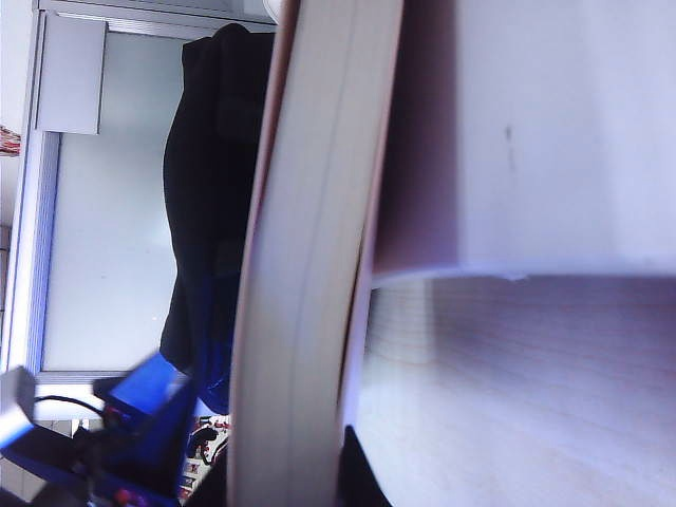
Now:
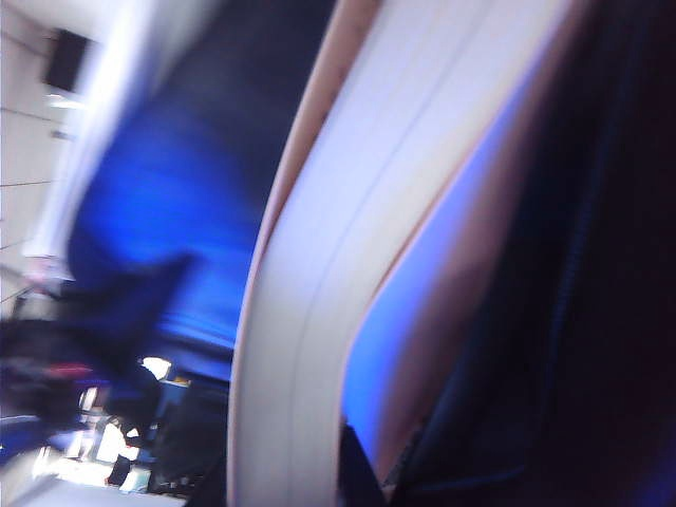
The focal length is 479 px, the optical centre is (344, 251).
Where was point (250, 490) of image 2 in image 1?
moved
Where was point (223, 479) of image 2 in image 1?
on the gripper
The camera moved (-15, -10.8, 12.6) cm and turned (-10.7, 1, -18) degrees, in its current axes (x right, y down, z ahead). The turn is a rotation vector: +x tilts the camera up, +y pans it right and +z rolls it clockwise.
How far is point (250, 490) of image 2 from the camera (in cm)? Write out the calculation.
Match in image 1: it moved, so can't triangulate
Depth ≈ 8.0 cm
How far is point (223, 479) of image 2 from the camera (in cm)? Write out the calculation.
Match in image 1: it moves with the camera, so can't triangulate
Depth ≈ 8.0 cm
